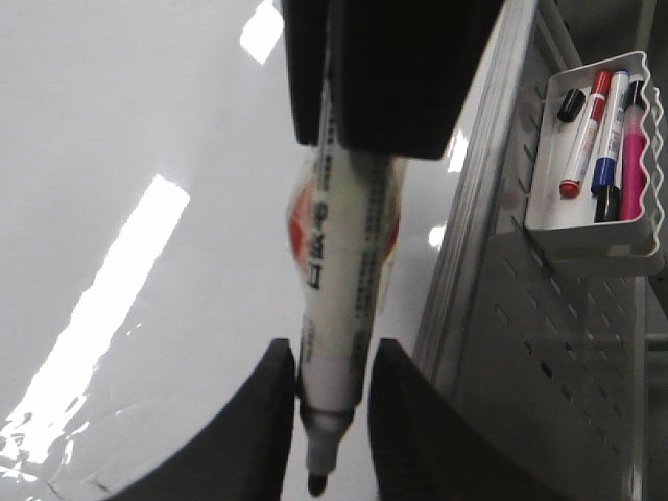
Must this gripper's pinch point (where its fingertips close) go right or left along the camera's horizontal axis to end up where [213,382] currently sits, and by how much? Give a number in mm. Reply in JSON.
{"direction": "left", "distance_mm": 47}

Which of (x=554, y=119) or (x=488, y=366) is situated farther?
(x=554, y=119)

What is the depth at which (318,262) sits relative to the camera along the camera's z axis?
105 mm

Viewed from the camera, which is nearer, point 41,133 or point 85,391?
point 85,391

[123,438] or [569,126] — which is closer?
[123,438]

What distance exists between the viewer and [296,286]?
229mm

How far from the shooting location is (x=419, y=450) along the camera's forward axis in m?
0.073

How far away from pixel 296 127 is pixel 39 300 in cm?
16.2

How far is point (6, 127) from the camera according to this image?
0.847 feet

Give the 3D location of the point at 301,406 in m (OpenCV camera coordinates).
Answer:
(-0.007, 0.039, 0.114)

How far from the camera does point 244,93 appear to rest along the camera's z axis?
0.288 metres

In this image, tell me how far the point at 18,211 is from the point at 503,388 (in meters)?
0.307

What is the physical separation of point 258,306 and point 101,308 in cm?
6.4

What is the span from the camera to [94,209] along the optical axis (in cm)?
24.0

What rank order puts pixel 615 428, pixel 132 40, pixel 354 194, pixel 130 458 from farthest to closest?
pixel 615 428 > pixel 132 40 > pixel 130 458 > pixel 354 194

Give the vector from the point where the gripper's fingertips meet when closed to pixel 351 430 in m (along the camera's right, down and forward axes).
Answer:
(0.007, 0.045, 0.085)

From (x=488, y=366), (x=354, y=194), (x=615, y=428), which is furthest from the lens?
(x=615, y=428)

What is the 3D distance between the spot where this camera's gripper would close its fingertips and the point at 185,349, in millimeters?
112

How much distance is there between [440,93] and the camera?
0.093 m

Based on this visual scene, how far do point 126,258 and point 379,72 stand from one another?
0.576ft

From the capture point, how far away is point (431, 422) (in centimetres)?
8.1

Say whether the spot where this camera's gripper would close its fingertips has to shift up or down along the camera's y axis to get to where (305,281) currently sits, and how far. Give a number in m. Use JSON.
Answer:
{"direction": "up", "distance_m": 0.022}

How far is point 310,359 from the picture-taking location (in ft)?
0.356

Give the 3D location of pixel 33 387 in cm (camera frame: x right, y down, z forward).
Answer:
(-11.4, 6.0, 19.7)

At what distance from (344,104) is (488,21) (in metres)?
0.029

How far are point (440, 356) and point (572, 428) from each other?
0.281m

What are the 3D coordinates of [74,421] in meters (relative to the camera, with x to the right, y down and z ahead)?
(-0.096, 0.071, 0.192)
